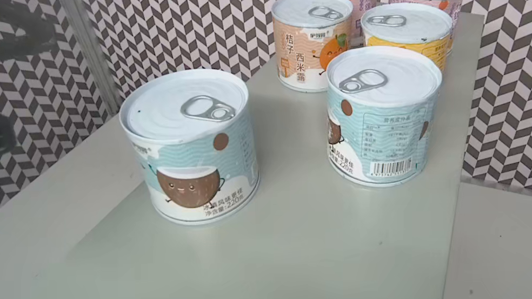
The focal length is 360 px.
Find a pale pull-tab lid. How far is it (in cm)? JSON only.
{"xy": [368, 78], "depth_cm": 23.4}
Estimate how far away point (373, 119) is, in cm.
21.6
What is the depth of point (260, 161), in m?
0.270
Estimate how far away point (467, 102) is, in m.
0.317
